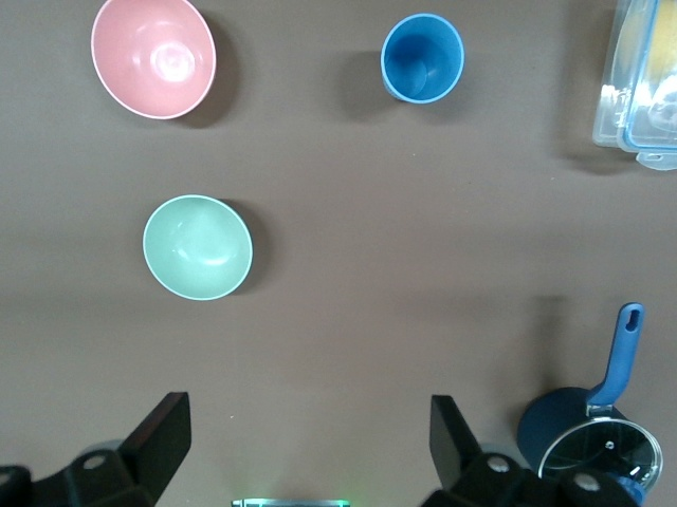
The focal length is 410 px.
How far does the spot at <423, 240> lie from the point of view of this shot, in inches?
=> ~19.4 inches.
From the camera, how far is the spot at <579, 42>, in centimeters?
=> ~43.9 centimeters.
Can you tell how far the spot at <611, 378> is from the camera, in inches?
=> ~18.4 inches.
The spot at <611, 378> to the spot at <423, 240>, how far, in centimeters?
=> ~26.8 centimeters.
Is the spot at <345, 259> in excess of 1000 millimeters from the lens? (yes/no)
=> No.
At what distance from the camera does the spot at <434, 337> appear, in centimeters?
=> ~52.8 centimeters.
